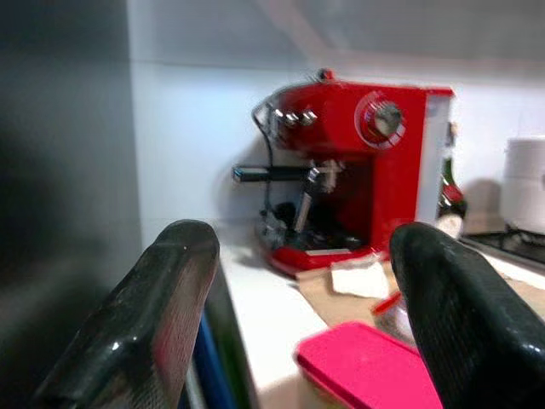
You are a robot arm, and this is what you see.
The surface at (339, 390) and the white counter located at (264, 315): which one is nearer to the camera? Answer: the surface at (339, 390)
I want to know how far the surface at (259, 269) is from the camera. Round it. Answer: about 53 cm
What distance separates the surface at (211, 243) from the camera? Round it. Answer: about 9 cm
depth of the pink-lidded container located at (362, 362)
Round it. Answer: about 20 cm
Distance from the white counter located at (264, 315) to the pink-lidded container located at (362, 362)? Round it. Answer: about 20 cm
